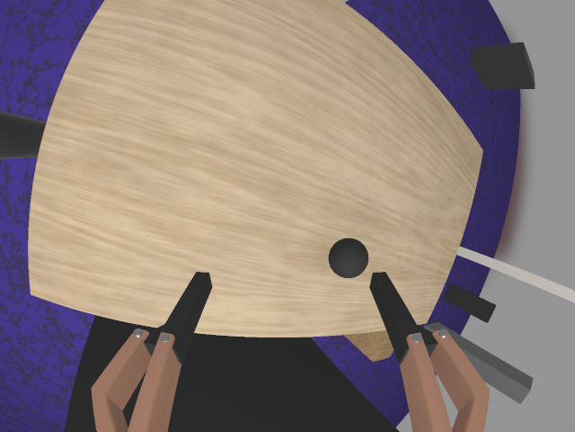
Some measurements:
the ball located at <348, 257> camera depth - 12.1 inches
the point at <198, 49> z-depth - 8.5 inches
camera-to-point at <38, 180> distance - 6.6 inches
estimated 3D distance, the point at <271, 252> to the ball located at <348, 257> - 3.9 inches
foreground pick, the point at <100, 131> vs the point at <271, 252> - The point at <100, 131>
z offset the point at <355, 157> from the point at <201, 243> - 2.6 inches
Euclidean the point at <33, 107>–the point at <355, 157> - 51.8 inches
